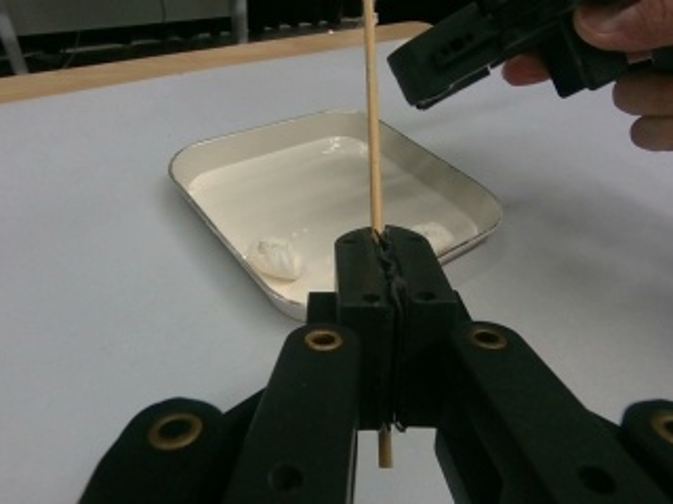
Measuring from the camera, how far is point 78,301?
203 mm

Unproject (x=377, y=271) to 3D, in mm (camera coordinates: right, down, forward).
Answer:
(8, 4, 90)

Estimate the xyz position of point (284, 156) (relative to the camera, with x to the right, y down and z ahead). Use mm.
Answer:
(-34, -64, 305)

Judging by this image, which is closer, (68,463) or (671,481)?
(671,481)

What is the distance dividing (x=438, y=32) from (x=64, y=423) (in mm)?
206

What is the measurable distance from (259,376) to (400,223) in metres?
0.125

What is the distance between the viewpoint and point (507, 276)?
24.4 centimetres

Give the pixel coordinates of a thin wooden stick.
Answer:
[373,116]

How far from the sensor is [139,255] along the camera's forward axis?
22.8cm

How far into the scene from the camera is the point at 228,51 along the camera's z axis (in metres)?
0.488

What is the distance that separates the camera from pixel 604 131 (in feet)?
1.275

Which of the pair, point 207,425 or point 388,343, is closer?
point 207,425

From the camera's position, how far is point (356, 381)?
64mm

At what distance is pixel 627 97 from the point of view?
0.680 ft

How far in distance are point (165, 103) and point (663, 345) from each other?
1.157 ft

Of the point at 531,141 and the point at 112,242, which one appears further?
the point at 531,141

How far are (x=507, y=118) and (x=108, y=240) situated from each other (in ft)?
1.061

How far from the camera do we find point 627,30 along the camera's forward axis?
16.9 centimetres
